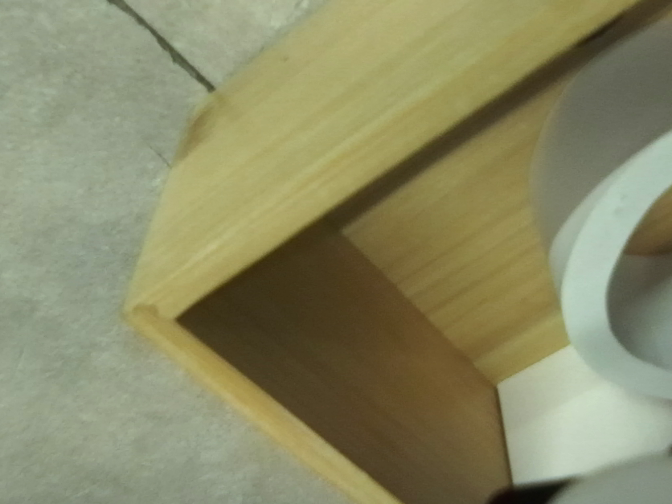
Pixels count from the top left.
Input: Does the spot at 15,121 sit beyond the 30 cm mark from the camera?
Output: no
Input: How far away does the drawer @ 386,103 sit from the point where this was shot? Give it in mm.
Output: About 113 mm.
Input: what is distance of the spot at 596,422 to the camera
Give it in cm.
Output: Roughly 19.1 cm.
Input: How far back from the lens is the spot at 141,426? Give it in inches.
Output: It's about 9.8 in away.
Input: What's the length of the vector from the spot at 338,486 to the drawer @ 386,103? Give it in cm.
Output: Roughly 7.1 cm in a straight line.
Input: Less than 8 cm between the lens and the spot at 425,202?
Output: no
